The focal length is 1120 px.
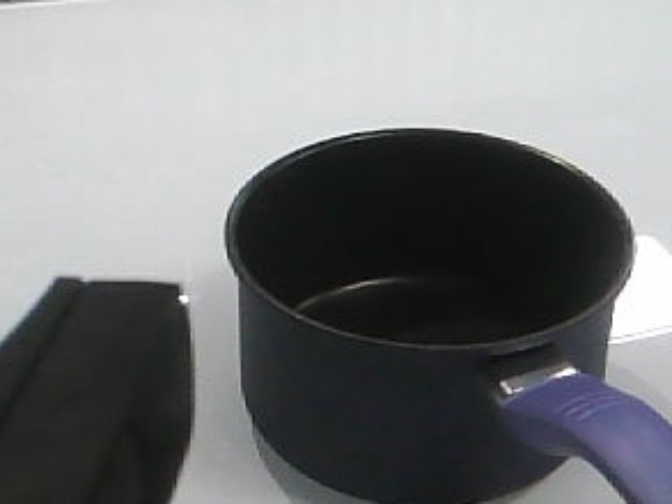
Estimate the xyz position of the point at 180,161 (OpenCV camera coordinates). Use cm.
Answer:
(-9.3, -5.5, 68.7)

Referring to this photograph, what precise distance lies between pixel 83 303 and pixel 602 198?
15.68 inches

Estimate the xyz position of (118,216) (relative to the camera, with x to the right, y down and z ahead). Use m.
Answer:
(-0.118, -0.021, 0.636)

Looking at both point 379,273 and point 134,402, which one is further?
point 379,273

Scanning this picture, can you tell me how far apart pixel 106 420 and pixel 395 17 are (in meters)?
0.819

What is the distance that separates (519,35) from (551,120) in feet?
0.477

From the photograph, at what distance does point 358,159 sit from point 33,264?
0.602 ft

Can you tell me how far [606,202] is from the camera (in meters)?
0.477

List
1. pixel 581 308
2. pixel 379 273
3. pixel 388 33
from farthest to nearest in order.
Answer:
pixel 388 33 → pixel 379 273 → pixel 581 308

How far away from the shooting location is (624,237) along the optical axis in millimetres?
453

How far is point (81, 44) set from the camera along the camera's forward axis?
82.8 centimetres

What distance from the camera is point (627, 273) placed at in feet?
1.410

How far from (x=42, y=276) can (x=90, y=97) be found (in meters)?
0.202

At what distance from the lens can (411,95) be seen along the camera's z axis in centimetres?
76.8

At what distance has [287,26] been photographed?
86.3 centimetres

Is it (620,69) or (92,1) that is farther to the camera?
(92,1)

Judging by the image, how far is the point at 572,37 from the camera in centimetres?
85.6

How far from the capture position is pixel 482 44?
841 millimetres

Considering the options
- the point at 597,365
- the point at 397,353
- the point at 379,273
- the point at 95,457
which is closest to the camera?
the point at 95,457

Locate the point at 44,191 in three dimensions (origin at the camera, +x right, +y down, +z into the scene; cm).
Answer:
(-16.3, -3.6, 65.9)

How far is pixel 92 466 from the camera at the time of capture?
0.290ft

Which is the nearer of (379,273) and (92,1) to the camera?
(379,273)

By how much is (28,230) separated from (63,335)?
1.773 feet
